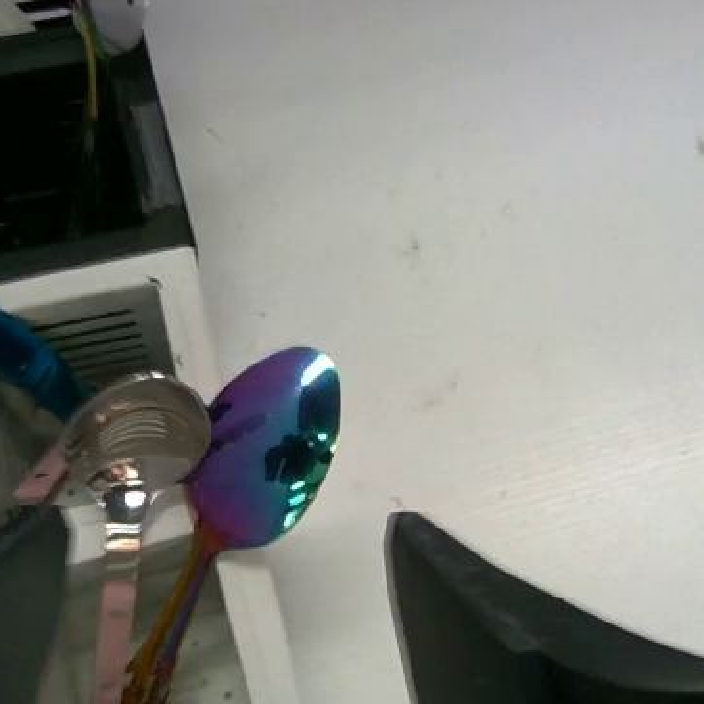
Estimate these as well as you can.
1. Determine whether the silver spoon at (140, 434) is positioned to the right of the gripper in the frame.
Nope
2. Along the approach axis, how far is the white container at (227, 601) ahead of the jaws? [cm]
3.2 centimetres
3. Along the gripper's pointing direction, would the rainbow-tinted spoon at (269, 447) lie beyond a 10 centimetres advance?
Nope
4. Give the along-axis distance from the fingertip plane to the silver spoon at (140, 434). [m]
0.061 metres
